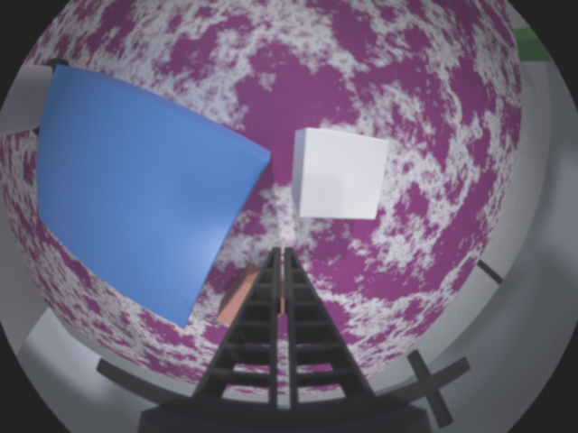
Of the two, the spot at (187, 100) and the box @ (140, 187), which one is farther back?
the spot at (187, 100)
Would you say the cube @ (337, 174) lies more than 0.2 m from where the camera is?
no
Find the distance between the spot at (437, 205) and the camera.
about 0.148 m
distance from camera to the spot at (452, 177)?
about 0.137 m
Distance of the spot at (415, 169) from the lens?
about 0.132 m
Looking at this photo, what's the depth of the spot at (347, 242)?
about 0.153 m
